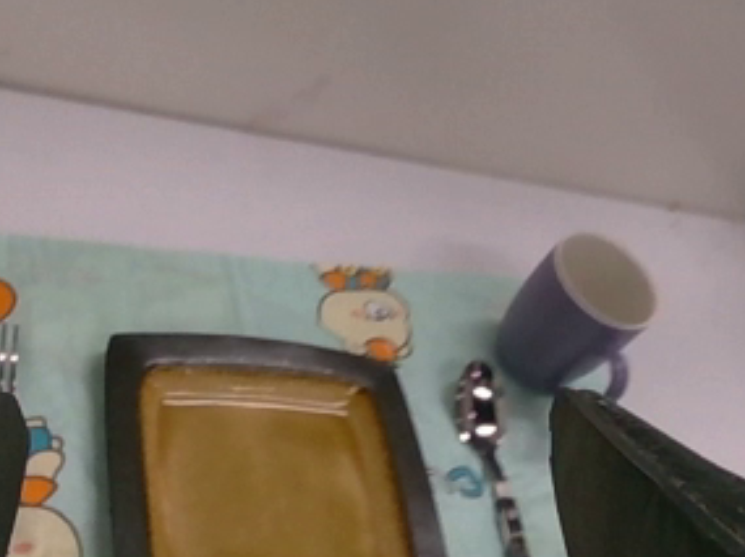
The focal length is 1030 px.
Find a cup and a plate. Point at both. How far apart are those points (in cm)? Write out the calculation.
Cup: at (584, 307), depth ≈ 66.0 cm
Plate: at (275, 532), depth ≈ 58.2 cm
Offset across the image ≈ 23.3 cm
Depth offset = 66.0 − 58.2 = 7.8 cm
Straight-line distance = √(offset across the image² + depth offset²) = √(23.3² + 7.8²) = 24.6 cm
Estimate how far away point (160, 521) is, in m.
0.55
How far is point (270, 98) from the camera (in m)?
0.76
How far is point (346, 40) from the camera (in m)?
0.73
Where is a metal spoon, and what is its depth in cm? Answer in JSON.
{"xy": [479, 388], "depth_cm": 69.2}
